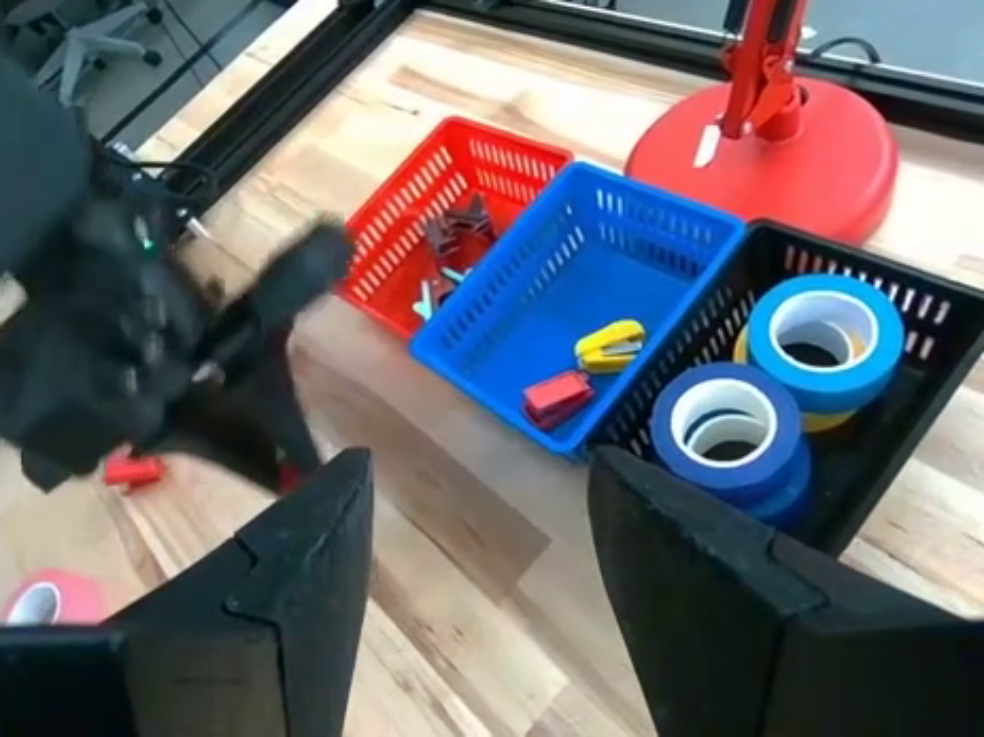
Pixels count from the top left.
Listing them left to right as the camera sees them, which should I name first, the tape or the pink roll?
The pink roll.
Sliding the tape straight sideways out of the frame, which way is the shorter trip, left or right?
Right.
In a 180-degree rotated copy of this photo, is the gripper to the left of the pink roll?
Yes.
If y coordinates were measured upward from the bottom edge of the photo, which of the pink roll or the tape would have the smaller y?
The pink roll.
